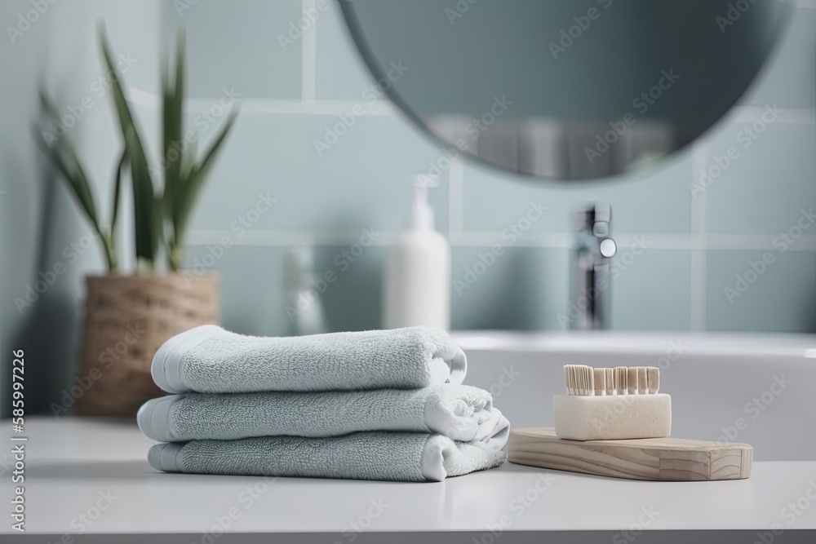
estimated depth of the woven basket planter @ (135,333)	4.4 feet.
depth order the dispenser pump @ (421,205) vs the wooden tray @ (632,456) - farther	The dispenser pump.
Euclidean the woven basket planter @ (135,333)–the potted plant @ (158,241)	0.3 feet.
the potted plant @ (158,241) vs the folded towel @ (325,413) closest	The folded towel.
camera-to-soap dispenser @ (419,268) distance	4.9 feet.
less depth (the point at (28,138) vs the point at (206,130))	The point at (28,138).
the wooden tray @ (632,456) to the soap dispenser @ (419,268) dist	1.8 feet.
